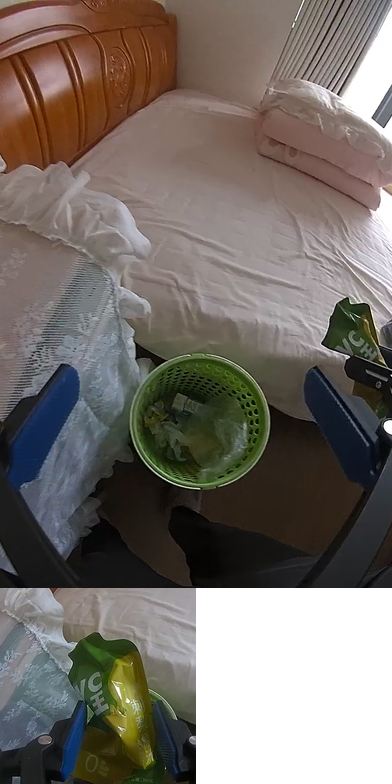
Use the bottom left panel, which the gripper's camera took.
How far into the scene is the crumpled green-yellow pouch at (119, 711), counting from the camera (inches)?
4.2 in
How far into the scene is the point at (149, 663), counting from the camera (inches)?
20.7 in
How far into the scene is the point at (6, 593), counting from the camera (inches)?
12.6 in
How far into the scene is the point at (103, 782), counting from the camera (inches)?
4.7 in
